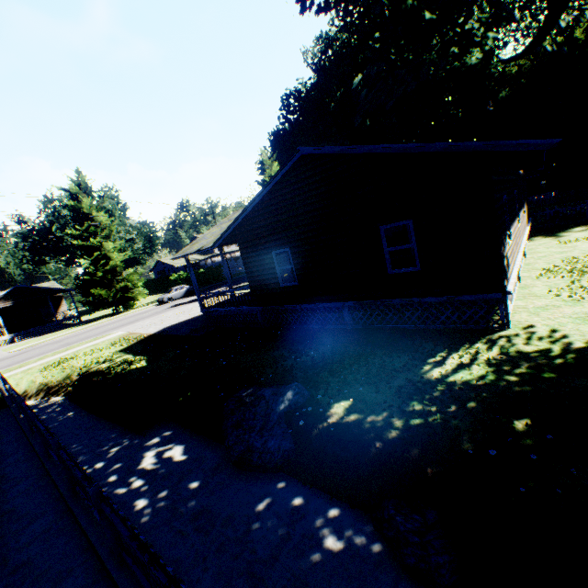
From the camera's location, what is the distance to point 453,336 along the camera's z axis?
27.8 feet

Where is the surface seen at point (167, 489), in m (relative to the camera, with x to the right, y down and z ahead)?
(-2.92, 4.51, 6.80)

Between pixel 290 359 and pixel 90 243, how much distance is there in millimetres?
37052

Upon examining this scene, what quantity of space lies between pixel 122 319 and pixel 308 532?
1313 inches

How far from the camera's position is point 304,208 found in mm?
11141

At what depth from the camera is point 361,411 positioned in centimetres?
625

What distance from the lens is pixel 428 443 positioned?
16.3 ft

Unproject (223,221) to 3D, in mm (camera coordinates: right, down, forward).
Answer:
(-4636, -4757, 19391)

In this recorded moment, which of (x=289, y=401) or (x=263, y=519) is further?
(x=289, y=401)

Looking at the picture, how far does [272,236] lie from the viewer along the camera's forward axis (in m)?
12.6

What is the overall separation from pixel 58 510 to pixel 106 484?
1005 millimetres

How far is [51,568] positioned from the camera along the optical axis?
5527mm

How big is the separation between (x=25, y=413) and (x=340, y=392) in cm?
954

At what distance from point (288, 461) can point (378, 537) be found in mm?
2218

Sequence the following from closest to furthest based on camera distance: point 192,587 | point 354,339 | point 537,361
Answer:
point 192,587, point 537,361, point 354,339

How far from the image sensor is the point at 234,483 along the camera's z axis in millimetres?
6461

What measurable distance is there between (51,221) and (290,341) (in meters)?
56.5

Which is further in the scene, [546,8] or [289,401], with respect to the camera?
[546,8]

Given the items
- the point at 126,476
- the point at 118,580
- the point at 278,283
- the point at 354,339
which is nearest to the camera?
the point at 118,580

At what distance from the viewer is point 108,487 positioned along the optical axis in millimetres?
7359

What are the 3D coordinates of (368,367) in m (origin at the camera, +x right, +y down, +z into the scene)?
(2.03, 2.01, 7.97)

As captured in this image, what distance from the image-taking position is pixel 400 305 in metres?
10.0

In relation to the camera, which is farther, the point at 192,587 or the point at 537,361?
the point at 537,361
